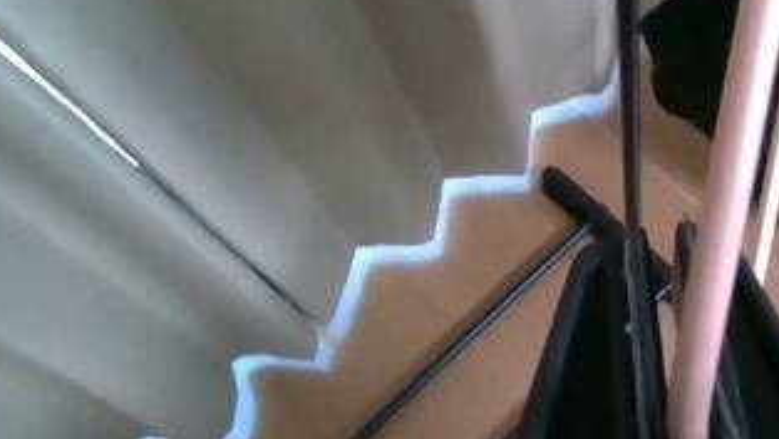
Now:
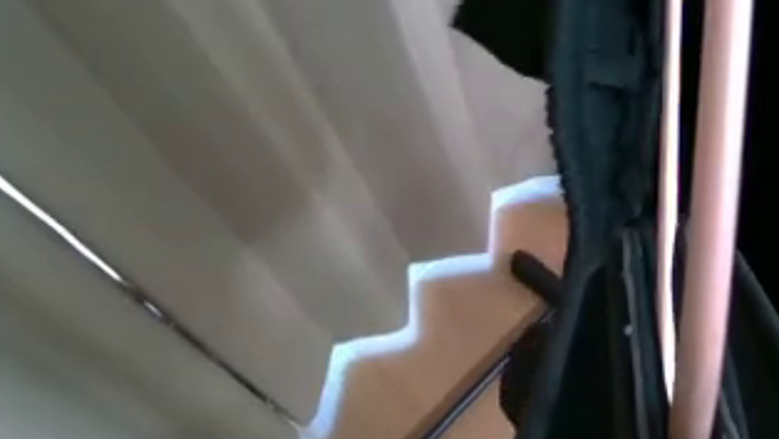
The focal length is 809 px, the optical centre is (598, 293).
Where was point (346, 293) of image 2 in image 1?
[372, 200]
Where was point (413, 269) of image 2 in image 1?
[447, 183]
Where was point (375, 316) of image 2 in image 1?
[402, 226]
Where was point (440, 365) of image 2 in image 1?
[467, 279]
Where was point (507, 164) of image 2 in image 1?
[549, 85]
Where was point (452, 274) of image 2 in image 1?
[487, 191]
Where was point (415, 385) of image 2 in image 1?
[440, 296]
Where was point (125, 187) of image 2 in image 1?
[155, 80]
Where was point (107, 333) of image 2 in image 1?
[137, 230]
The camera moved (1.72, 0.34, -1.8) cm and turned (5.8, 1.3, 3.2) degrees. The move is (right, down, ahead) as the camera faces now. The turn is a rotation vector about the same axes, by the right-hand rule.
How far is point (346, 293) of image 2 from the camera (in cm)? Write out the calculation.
Same point in image 1: (372, 200)
Lens distortion: small
Corrected for the turn = (372, 200) rotated by (-5.8, -1.3, -3.2) degrees = (351, 295)
Shift in x = 351 - 346 = 5 px, too small to triangulate
Depth by eye ~ 118.8 cm
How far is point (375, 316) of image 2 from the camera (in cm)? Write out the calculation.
Same point in image 1: (402, 226)
Lens distortion: small
Corrected for the turn = (402, 226) rotated by (-5.8, -1.3, -3.2) degrees = (382, 319)
Shift in x = 382 - 375 = 7 px, too small to triangulate
Depth by eye ~ 127.2 cm
